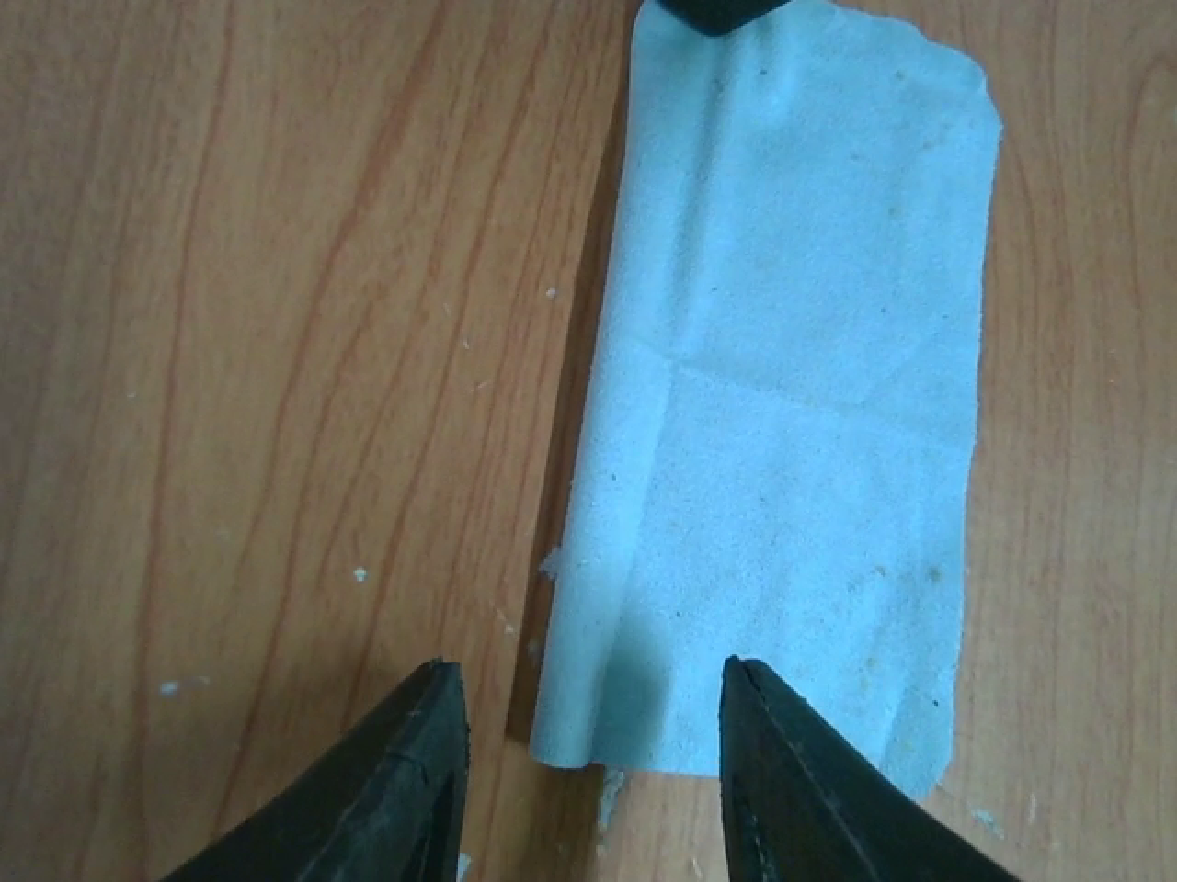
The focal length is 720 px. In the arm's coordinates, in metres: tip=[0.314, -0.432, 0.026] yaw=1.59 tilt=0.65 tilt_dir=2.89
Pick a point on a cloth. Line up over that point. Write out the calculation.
Cloth: at (778, 432)
Where the gripper would land: (577, 693)
Error right in the picture ≈ 0.033 m
Error up in the picture ≈ 0.040 m
Picture right, in the arm's axes = (cos(yaw), sin(yaw)) = (cos(1.59), sin(1.59)) = (-0.019, 1.000)
Picture up, in the arm's axes = (-sin(yaw), cos(yaw)) = (-1.000, -0.019)
Move = error right × picture right + error up × picture up = 0.033 × (-0.019, 1.000) + 0.040 × (-1.000, -0.019) = (-0.041, 0.032) m
New position = tip + move = (0.314, -0.432) + (-0.041, 0.032) = (0.273, -0.400) m
Length of the move = √((-0.041)² + 0.032²) = 0.052 m
Lined up to begin with (within 0.02 m)? 0.052 ≥ 0.02, so no
